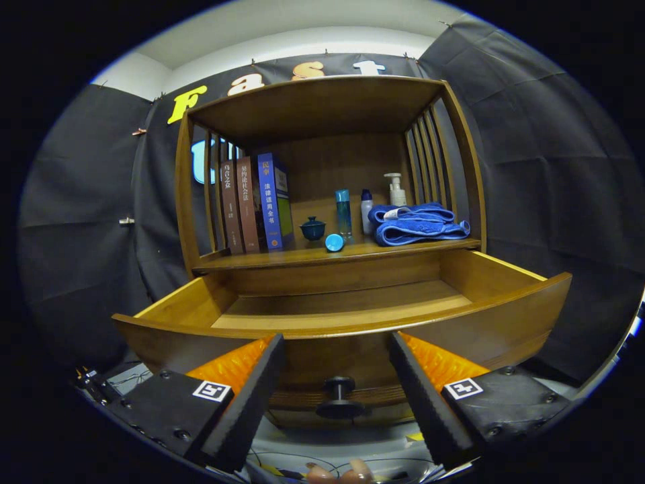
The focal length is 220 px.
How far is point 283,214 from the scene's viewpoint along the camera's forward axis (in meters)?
0.567

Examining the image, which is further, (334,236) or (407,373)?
(334,236)

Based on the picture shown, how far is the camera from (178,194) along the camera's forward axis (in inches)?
12.99

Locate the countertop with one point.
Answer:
[279,257]

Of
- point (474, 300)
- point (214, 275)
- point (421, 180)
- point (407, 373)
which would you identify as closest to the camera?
point (407, 373)

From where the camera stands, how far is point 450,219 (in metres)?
0.362

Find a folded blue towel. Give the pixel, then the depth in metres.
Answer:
[416,223], 0.352 metres

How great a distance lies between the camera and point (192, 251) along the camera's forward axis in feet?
1.185

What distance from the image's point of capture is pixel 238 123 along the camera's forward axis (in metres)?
0.433

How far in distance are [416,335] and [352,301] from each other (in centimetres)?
26.9

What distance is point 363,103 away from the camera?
40.0 centimetres

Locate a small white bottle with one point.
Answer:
(367,210)

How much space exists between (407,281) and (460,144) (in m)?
0.337

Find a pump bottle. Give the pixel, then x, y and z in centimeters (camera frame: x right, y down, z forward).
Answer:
(396, 190), at (19.5, -15.9, 54.8)

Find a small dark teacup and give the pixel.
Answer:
(312, 229)

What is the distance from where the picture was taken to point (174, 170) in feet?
3.174

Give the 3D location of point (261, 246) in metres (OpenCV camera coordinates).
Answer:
(-0.151, 0.011, 0.527)

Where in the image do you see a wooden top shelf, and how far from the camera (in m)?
(320,100), 0.377 m

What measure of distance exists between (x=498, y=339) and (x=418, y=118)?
1.919 ft

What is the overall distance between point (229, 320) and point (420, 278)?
400 mm

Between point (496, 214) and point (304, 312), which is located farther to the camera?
point (496, 214)

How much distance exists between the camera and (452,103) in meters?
0.275

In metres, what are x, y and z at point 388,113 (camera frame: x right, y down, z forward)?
(0.158, -0.377, 0.447)
